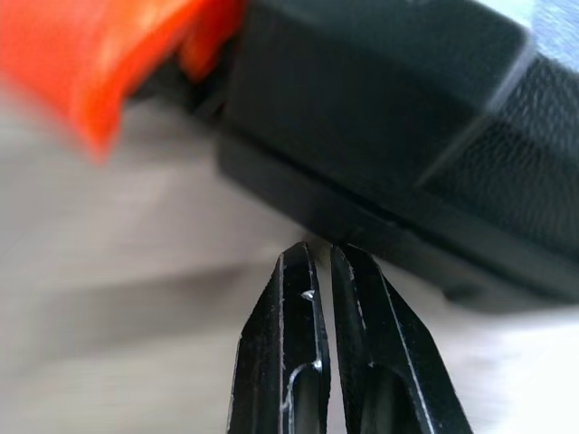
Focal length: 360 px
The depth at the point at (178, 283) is 9.0 cm.
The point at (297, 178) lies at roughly 7.3 cm from the camera.
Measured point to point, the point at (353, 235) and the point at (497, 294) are 3.4 cm apart.
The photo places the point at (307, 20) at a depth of 4.9 cm.
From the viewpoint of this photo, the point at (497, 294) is 7.9 cm away.
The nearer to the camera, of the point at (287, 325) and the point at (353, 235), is the point at (287, 325).
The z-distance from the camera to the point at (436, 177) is 5.9 cm.
